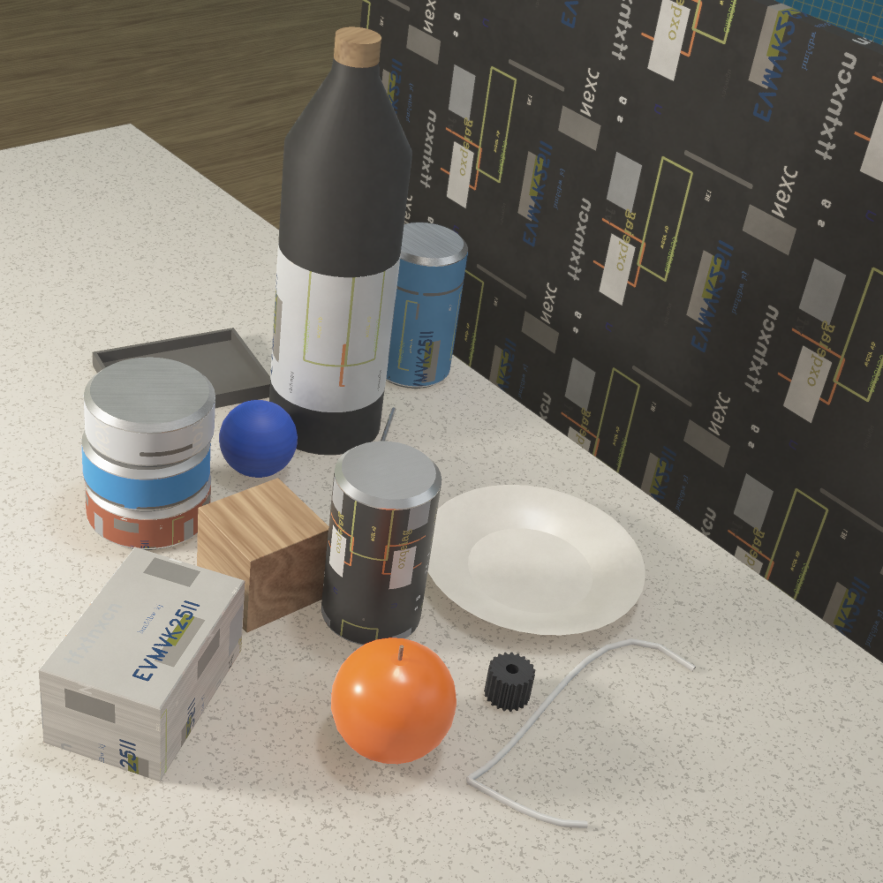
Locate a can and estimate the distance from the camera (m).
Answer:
[379, 541], 0.832 m

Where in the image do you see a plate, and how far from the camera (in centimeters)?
(535,560), 97.2 centimeters

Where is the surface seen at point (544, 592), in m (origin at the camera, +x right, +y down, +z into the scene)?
(0.071, 0.103, 0.946)

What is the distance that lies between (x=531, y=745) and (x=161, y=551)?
287mm

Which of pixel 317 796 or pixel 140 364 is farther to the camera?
pixel 140 364

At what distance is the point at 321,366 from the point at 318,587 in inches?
6.94

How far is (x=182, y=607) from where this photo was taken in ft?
2.661

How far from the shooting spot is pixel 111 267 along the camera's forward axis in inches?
48.50

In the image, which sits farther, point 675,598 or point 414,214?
point 414,214

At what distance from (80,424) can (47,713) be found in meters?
0.315

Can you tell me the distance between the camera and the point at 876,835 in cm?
81.4

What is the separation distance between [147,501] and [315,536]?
11.9cm

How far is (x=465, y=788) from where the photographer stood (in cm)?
80.6

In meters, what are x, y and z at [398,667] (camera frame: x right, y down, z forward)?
(-0.024, 0.129, 0.783)

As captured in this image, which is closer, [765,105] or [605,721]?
[605,721]

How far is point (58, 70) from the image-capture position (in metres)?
3.412

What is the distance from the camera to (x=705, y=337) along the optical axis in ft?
4.545

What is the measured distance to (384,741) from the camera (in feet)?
2.547

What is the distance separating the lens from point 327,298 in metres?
0.967
